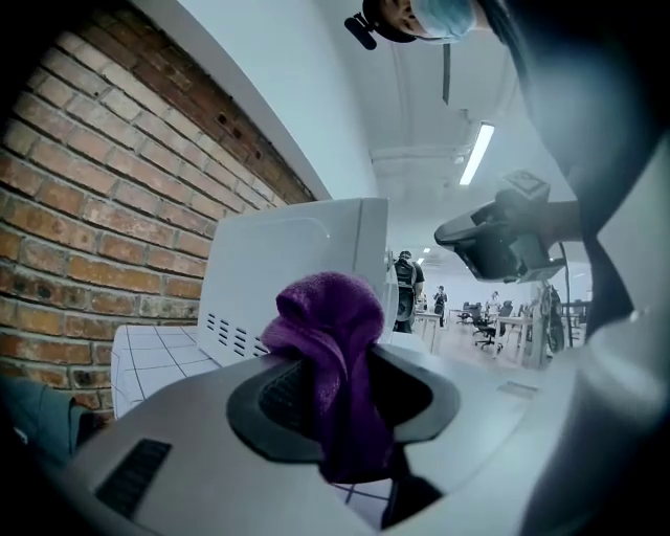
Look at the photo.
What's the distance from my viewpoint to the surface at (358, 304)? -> ~10.1 cm
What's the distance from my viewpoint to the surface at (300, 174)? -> ~68.5 cm
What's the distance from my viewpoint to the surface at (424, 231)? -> ~380.7 cm
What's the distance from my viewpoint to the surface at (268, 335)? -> ~9.4 cm
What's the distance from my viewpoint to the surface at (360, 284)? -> ~10.5 cm
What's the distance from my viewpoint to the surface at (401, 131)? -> ~169.3 cm
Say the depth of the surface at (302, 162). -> ~60.9 cm
